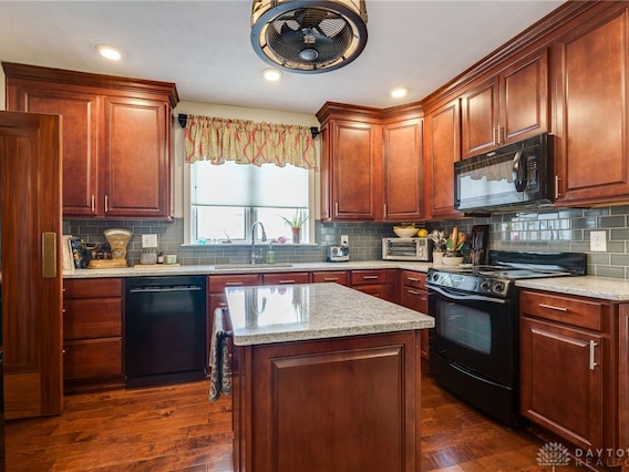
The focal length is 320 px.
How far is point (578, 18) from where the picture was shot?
6.39 ft

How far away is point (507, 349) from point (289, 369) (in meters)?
1.59

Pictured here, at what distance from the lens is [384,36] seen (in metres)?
2.21

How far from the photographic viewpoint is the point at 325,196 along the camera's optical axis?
350cm

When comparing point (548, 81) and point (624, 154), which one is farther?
point (548, 81)

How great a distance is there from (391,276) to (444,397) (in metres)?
1.14

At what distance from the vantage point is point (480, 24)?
7.02ft

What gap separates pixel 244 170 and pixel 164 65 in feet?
3.92

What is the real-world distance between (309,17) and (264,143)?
241cm

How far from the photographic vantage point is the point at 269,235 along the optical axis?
353cm

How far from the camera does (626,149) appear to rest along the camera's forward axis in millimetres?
1757

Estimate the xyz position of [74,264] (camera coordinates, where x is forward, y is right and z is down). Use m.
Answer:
(2.63, -2.00, 0.23)

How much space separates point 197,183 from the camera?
3314mm

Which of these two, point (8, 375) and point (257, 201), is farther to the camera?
point (257, 201)

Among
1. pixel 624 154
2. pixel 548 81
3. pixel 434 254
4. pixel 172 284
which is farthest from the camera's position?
pixel 434 254

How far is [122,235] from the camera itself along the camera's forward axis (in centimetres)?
285

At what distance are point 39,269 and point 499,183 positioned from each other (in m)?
3.22

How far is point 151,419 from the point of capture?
2.10 meters

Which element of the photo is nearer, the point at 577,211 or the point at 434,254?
the point at 577,211

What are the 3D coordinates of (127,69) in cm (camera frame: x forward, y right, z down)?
(258, -152, -135)

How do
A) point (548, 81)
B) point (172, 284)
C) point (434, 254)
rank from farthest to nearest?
point (434, 254) > point (172, 284) > point (548, 81)

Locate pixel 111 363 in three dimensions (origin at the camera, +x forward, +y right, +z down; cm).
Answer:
(247, -159, 100)

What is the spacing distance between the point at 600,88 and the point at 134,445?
3.33m
